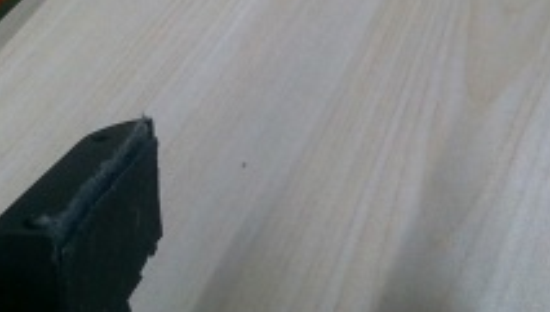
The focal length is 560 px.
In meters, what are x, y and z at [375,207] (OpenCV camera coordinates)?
(0.025, 0.012, 0.136)

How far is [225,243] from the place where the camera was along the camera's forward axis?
131 mm

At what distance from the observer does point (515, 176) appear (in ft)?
0.459

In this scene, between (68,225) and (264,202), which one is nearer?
(68,225)

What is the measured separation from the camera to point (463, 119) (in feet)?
0.483

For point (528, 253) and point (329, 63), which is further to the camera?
point (329, 63)

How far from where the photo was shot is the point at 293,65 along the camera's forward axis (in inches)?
6.08

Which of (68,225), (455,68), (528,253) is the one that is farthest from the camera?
(455,68)

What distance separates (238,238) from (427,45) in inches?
3.07

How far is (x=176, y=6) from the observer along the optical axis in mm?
163

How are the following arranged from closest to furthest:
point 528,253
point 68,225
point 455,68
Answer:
point 68,225
point 528,253
point 455,68

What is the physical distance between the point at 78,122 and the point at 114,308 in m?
0.076

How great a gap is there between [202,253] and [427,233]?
2.07 inches

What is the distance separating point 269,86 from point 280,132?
1.5cm

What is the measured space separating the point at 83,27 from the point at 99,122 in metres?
0.032

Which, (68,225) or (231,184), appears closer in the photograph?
(68,225)

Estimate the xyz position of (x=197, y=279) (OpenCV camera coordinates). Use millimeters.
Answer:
(-17, 27, 127)

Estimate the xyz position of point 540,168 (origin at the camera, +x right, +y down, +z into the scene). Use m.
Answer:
(0.069, 0.003, 0.141)

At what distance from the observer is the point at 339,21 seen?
162mm

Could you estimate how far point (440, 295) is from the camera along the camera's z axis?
126 mm

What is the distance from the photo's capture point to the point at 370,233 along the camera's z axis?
0.132 m

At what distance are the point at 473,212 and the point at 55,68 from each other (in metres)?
0.115

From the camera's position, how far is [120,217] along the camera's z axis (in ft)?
0.267
